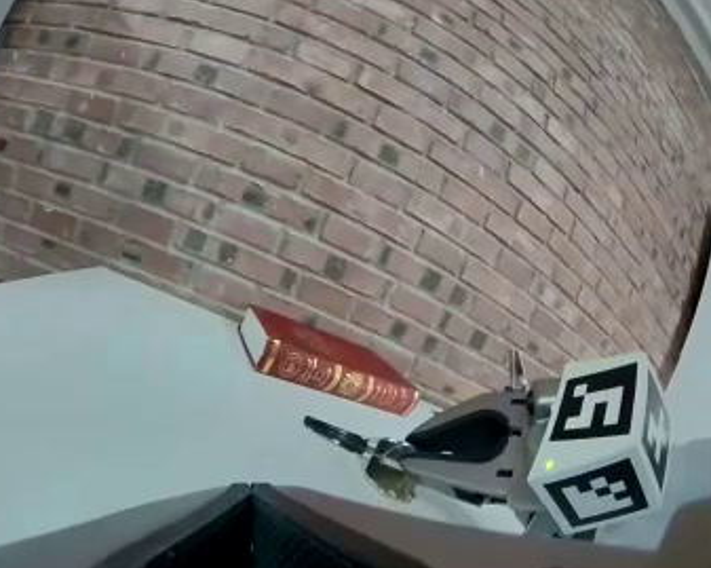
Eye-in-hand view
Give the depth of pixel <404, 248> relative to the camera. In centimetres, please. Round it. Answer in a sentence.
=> Along the camera's viewing axis, pixel <404, 248> is 64 centimetres out.
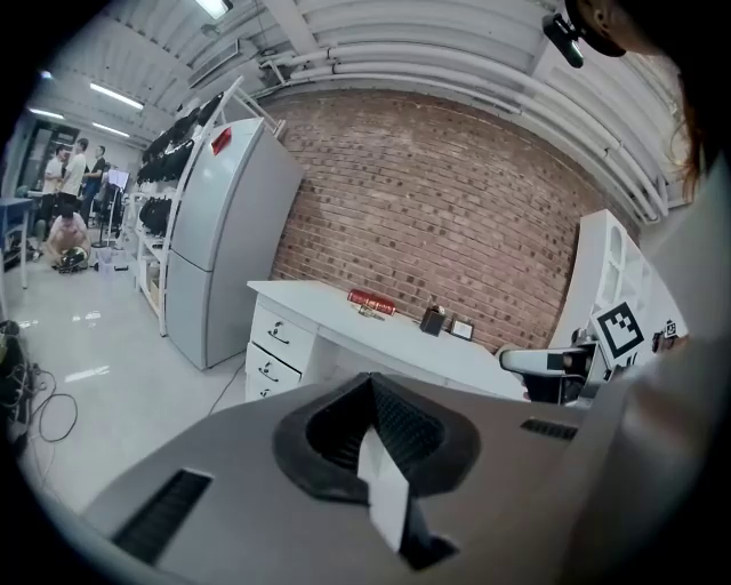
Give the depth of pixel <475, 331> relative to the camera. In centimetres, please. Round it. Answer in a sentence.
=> Along the camera's viewing axis, pixel <475, 331> is 100 centimetres out.
